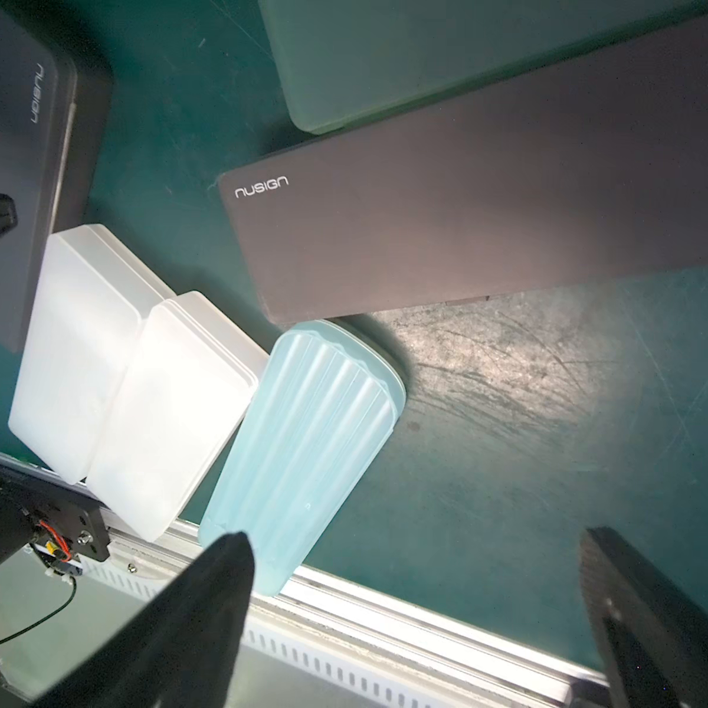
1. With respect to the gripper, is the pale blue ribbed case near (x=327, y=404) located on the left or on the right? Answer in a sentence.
I'm going with left.
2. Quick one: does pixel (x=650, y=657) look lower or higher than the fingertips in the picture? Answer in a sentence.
In the picture, pixel (x=650, y=657) appears lower than the fingertips.
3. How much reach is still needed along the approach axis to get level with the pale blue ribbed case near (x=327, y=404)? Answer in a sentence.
It's 11.1 cm.
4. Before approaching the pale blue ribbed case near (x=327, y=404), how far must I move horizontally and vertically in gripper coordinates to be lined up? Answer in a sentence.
Move the gripper 4.3 cm left and 3.4 cm down.
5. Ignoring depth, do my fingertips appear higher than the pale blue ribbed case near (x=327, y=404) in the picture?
No.
